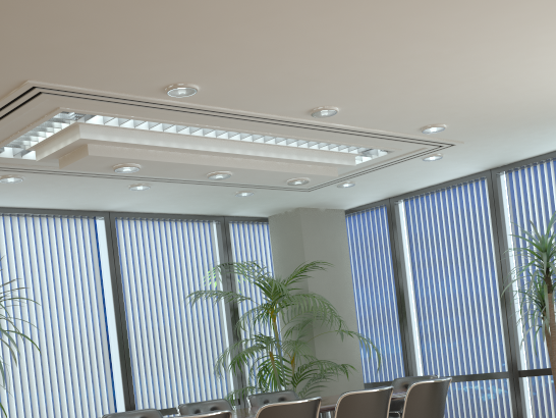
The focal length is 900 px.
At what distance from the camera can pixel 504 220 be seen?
10039mm

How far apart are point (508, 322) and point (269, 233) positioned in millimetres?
3451

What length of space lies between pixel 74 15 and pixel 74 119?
191 cm

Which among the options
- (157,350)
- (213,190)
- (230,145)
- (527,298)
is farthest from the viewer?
(157,350)

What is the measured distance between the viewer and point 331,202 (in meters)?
11.1

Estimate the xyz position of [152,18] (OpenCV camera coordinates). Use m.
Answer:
(-0.67, -1.00, 5.07)

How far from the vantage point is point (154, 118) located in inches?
271

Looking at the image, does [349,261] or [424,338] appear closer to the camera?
[424,338]

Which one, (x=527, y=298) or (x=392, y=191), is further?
(x=392, y=191)

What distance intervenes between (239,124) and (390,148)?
6.27ft

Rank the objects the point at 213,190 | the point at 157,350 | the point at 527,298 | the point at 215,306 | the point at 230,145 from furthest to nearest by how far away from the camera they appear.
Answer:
the point at 215,306 > the point at 157,350 > the point at 213,190 > the point at 527,298 > the point at 230,145

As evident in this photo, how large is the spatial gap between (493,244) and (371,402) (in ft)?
12.1

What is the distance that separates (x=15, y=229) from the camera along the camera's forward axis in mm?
9537

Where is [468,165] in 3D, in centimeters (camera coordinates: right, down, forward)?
(206, -46, 983)

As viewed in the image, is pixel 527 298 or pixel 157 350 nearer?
pixel 527 298

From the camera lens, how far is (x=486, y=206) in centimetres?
1035

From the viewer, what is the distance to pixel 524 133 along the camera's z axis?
28.2ft

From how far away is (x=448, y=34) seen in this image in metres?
5.78

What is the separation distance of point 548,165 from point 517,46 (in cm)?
391

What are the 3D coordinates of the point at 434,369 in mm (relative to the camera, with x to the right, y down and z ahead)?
(1911, 1942, 10778)

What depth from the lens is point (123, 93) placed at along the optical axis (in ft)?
20.5

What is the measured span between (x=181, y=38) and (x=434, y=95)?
2.42 meters

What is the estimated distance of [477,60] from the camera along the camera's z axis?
6346 mm
